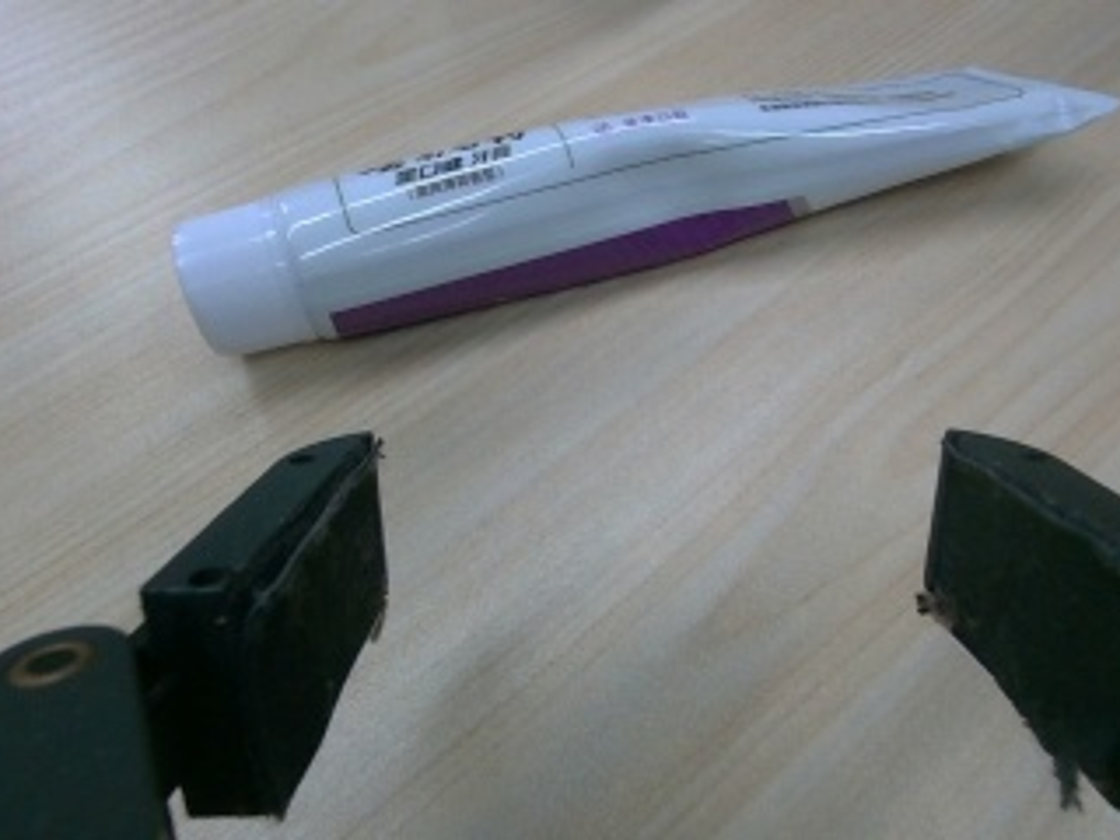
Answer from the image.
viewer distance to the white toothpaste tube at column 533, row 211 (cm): 14.7
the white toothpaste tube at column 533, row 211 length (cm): 19.0
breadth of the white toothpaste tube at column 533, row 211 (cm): 3.1
